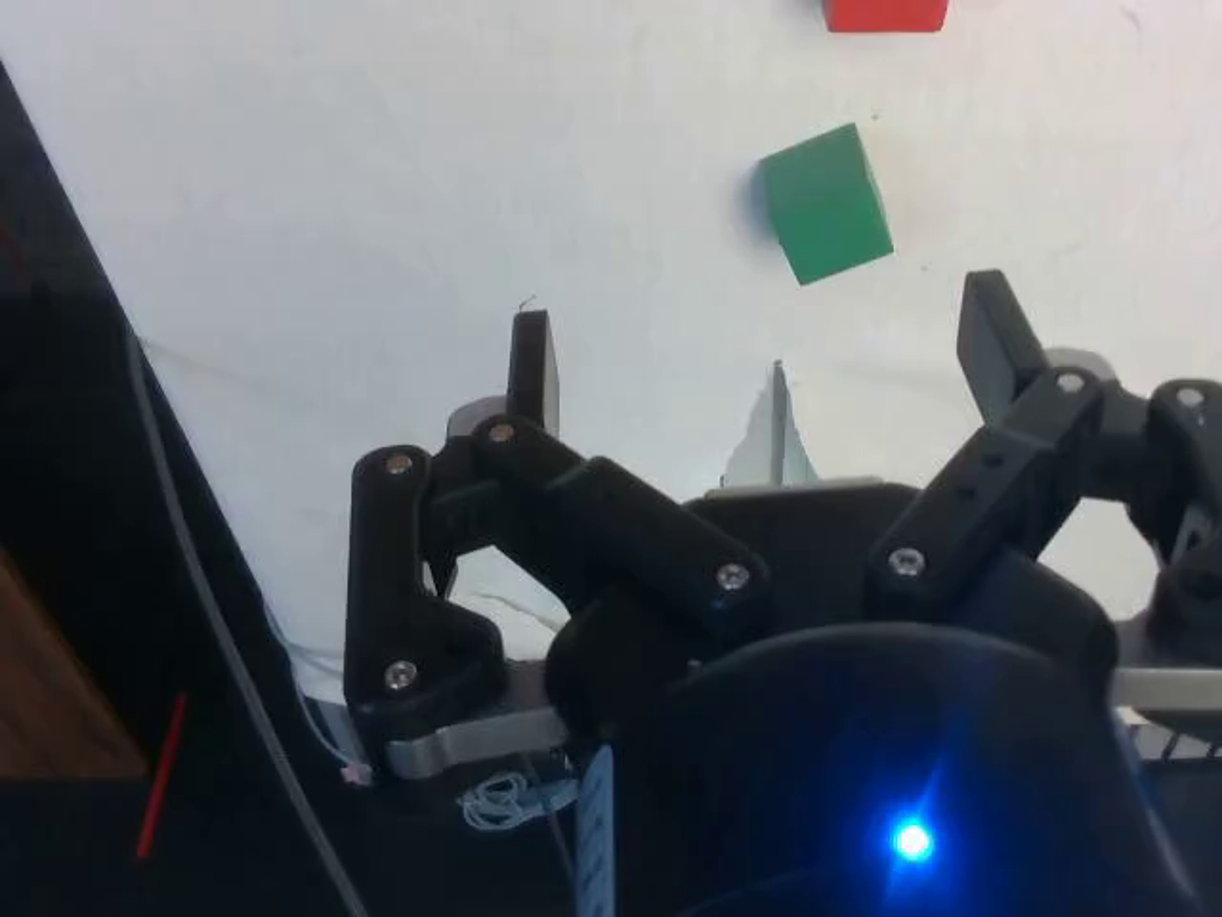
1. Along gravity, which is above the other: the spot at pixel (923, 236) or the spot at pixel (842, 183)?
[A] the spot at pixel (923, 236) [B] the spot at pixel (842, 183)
[B] the spot at pixel (842, 183)
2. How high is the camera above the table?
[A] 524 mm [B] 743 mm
[A] 524 mm
